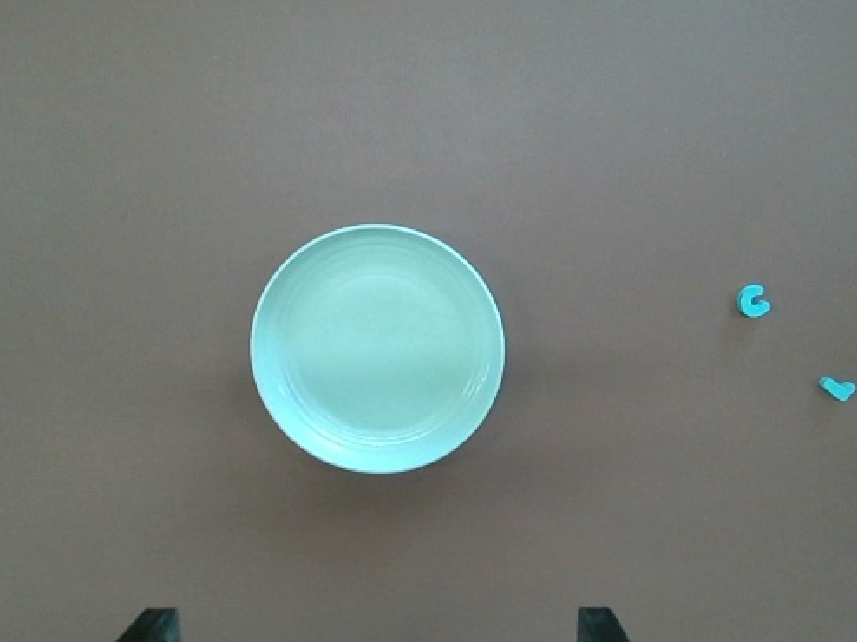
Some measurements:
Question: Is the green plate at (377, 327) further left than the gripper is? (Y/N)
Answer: Y

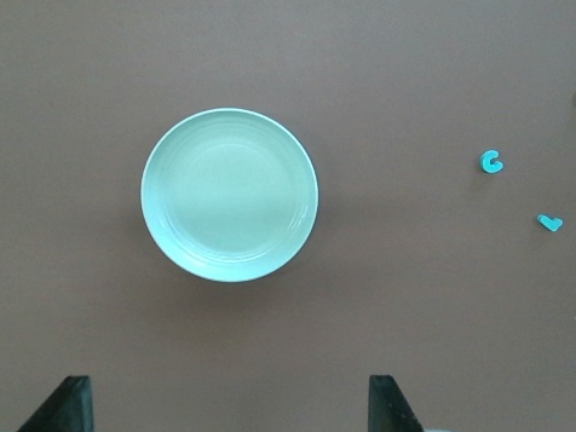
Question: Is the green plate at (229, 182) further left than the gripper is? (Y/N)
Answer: Y

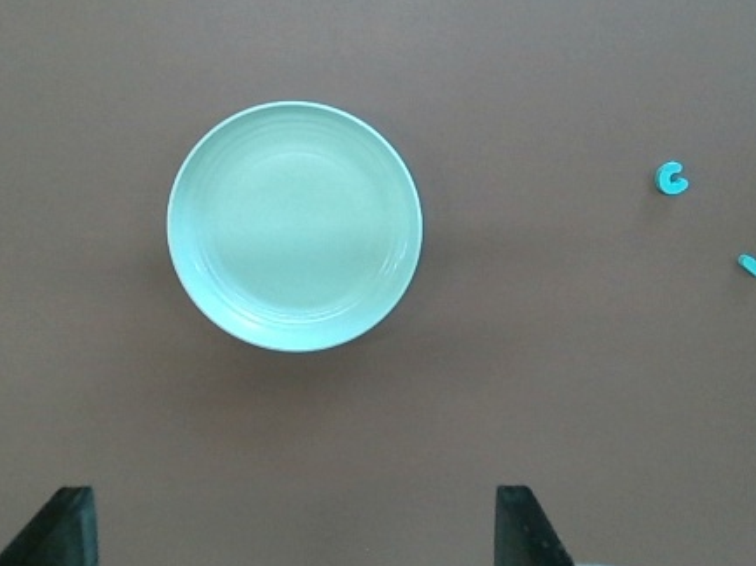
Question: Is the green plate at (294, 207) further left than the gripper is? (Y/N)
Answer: Y

